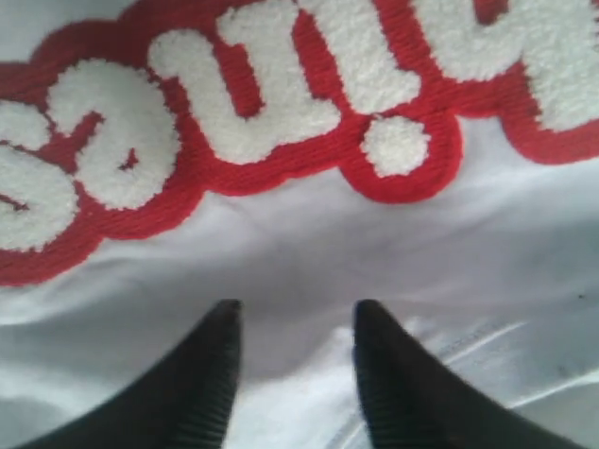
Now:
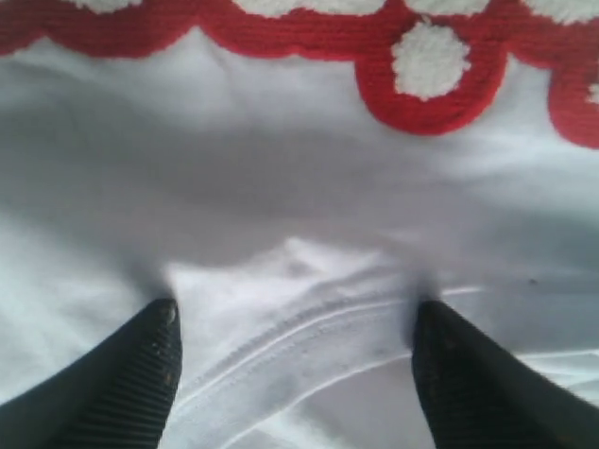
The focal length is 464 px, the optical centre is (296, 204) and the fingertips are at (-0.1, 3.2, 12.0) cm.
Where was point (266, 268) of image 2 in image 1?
[326, 360]
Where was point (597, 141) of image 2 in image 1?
[567, 157]
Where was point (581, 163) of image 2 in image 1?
[567, 177]
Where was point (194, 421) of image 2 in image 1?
out of view
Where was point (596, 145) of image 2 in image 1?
[568, 160]
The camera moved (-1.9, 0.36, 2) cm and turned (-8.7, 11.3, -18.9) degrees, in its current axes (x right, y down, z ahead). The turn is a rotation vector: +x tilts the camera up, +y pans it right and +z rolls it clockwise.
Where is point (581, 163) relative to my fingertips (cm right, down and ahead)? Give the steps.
Match in image 1: (567, 177)
Lens distortion: small
Without the rotation = (567, 177) rotated by (8.7, -11.3, 18.9) degrees = (464, 180)
Parallax in x = 464 − 581 = -117 px
Pixels from centre = 464 − 296 = 168 px
Depth = (focal length × move right − pixels from centre × move ahead) / parallax = (464 × (-1.9) − 168 × 2) / (-117) = (-881.6 − 336) / (-117) = -1217.6 / (-117) = 10.4 cm
Right of the camera = (x − centre x) × depth / focal length = (581 − 296) × 10.4 / 464 = 6.4 cm
Down from the camera = (y − centre y) × depth / focal length = (163 − 204) × 10.4 / 464 = -0.9 cm
Offset = (right, down, depth) − fingertips = (6.4, -0.9, 10.4) − (-0.1, 3.2, 12.0) = (6.5, -4.1, -1.6) cm
Would the fingertips close on that exact spot? no
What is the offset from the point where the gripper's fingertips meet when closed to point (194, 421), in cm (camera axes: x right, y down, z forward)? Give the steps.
Match in image 1: out of view, so can't triangulate
Depth by eye ≈ 13.1 cm
Right of the camera = (x − centre x) × depth / focal length = (194 − 296) × 13.1 / 464 = -2.9 cm
Down from the camera = (y − centre y) × depth / focal length = (421 − 204) × 13.1 / 464 = 6.1 cm
Offset = (right, down, depth) − fingertips = (-2.9, 6.1, 13.1) − (-0.1, 3.2, 12.0) = (-2.8, 2.9, 1.1) cm
Would the fingertips close on that exact spot? no
